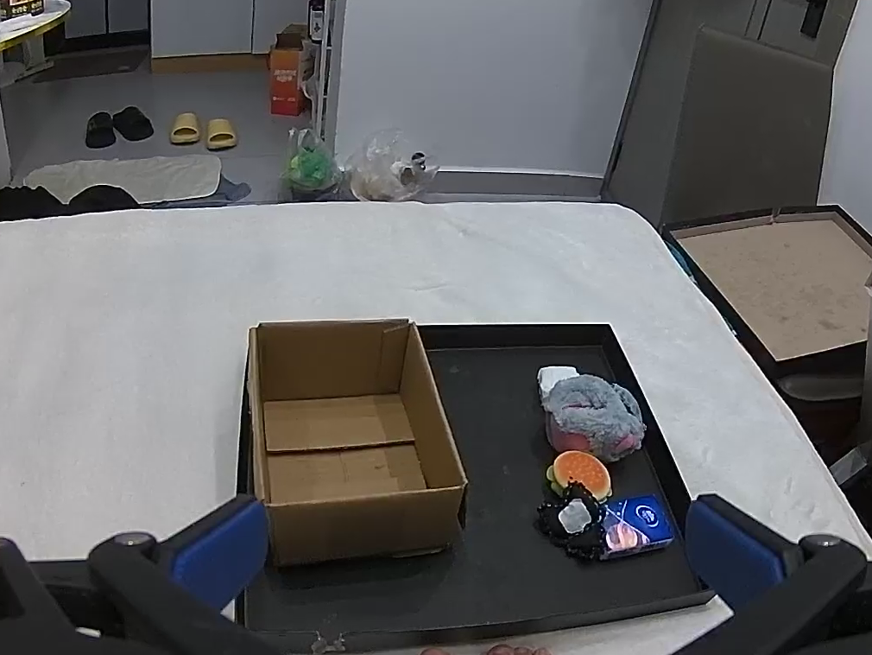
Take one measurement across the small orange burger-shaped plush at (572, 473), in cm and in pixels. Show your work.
True span ≈ 5.6 cm
Edges: (549, 469), (610, 480)
Span in the image = √((610 − 549)² + (480 − 469)²) = 62 px
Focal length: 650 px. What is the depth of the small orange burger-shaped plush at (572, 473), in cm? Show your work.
Distance from the camera = focal length × true span ÷ span in the image = 650 × 5.6 ÷ 62 = 58.7 cm
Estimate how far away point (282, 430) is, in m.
0.563
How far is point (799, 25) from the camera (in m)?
1.140
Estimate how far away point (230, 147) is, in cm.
193.8
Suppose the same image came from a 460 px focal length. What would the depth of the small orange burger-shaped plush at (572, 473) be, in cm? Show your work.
Distance from the camera = focal length × true span ÷ span in the image = 460 × 5.6 ÷ 62 = 41.5 cm
